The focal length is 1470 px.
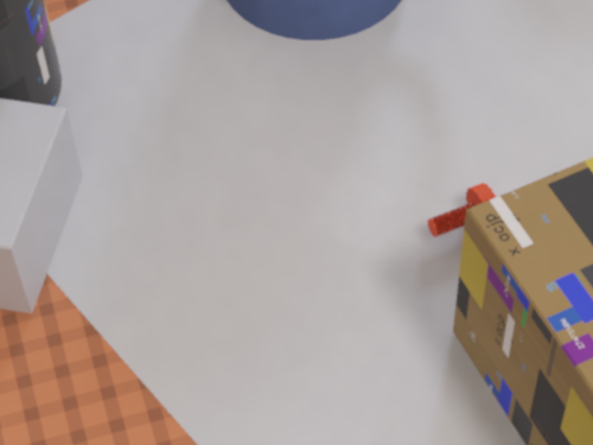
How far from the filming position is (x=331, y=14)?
630 millimetres

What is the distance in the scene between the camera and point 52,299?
1.859ft

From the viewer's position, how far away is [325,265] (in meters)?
0.572

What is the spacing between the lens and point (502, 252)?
478 millimetres

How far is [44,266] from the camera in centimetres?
56.8

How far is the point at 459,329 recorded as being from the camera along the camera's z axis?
543mm

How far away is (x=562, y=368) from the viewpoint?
46.2 centimetres

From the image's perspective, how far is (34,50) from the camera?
0.583 m

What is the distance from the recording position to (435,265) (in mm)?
571

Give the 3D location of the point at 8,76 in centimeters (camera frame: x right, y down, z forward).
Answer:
(-11.2, -5.7, 57.7)

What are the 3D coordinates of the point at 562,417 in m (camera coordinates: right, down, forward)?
(0.087, 0.064, 0.478)
